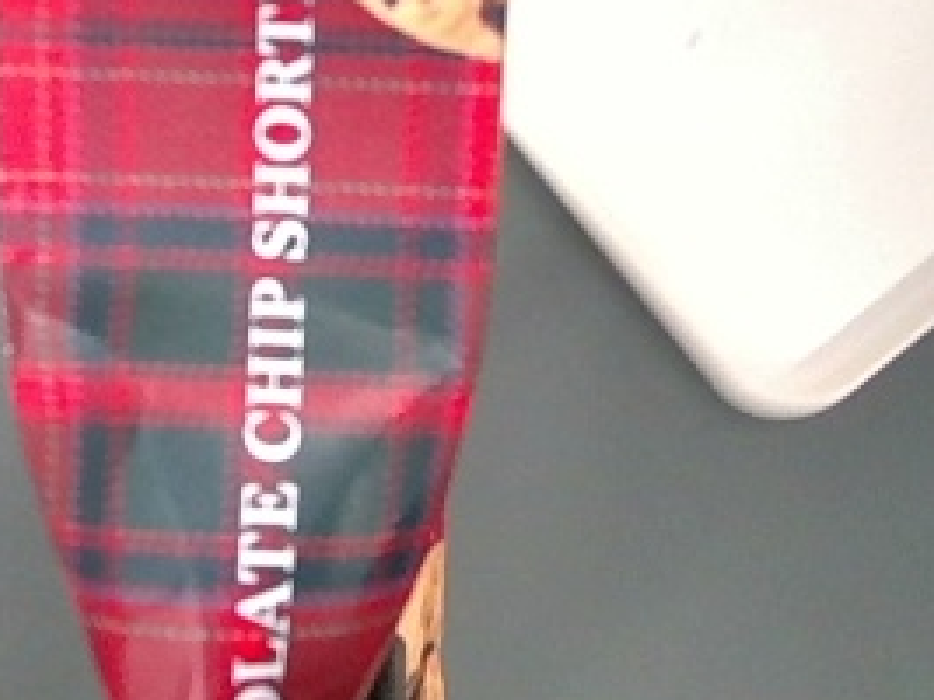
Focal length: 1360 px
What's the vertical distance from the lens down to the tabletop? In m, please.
The camera is at 0.469 m.

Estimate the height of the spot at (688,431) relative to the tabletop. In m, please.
It's 0.000 m up.

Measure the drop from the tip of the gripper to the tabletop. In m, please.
I'd estimate 0.320 m.

